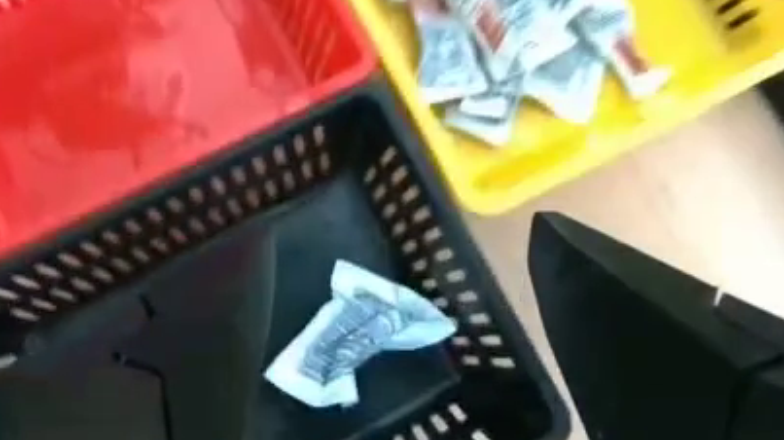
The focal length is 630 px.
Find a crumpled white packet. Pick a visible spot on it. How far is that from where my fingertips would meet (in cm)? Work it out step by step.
Where the fingertips would meet: at (400, 239), depth ≈ 10.9 cm
Crumpled white packet: at (347, 331), depth ≈ 19.9 cm
Ahead = object depth - fingertip depth = 19.9 - 10.9 = 9.0 cm
Right of the fingertips ≈ -0.8 cm
Down from the fingertips ≈ 4.5 cm
Total distance = √(ahead² + right² + down²) = √(9.0² + (-0.8)² + 4.5²) = 10.1 cm
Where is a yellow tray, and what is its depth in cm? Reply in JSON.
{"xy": [697, 26], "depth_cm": 24.6}
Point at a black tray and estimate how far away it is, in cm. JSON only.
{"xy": [434, 244], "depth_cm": 19.0}
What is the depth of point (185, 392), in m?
0.06
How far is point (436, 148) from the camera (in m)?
0.18
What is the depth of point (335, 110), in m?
0.18
